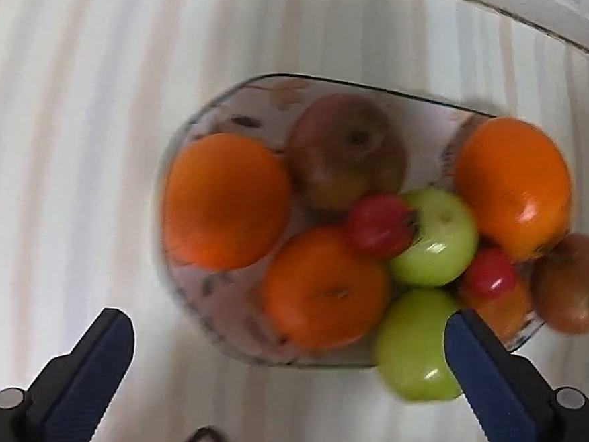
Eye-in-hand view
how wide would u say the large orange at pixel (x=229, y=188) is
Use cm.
6 cm

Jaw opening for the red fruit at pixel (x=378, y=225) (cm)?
3 cm

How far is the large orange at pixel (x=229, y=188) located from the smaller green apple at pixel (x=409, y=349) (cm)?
11 cm

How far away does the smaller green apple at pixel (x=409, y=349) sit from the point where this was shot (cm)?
18 cm

